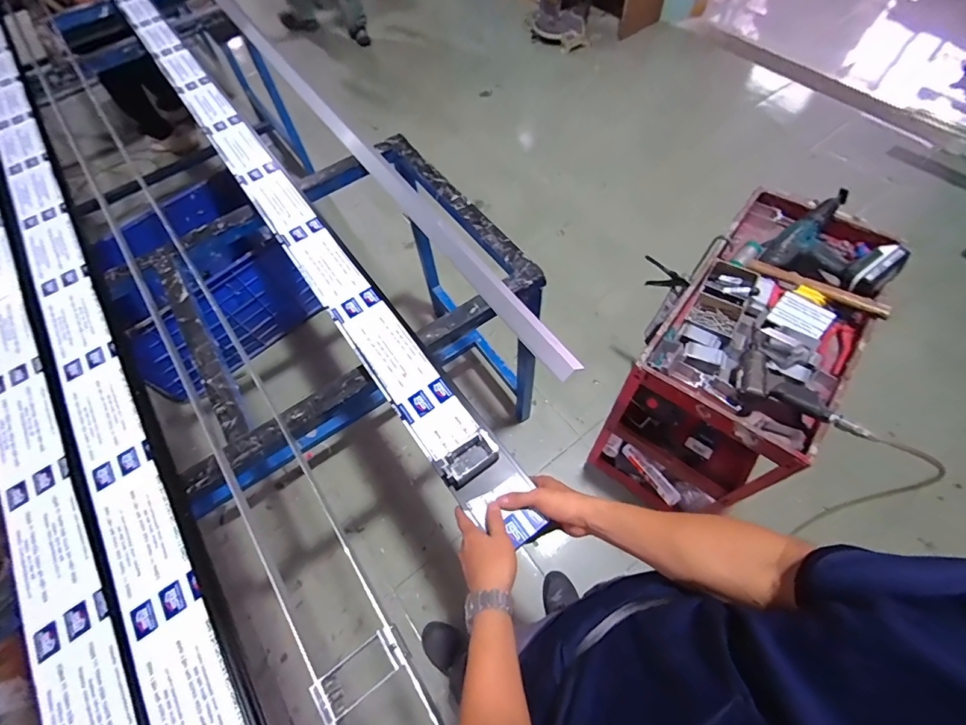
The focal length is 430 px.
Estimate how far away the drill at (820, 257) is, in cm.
100.1
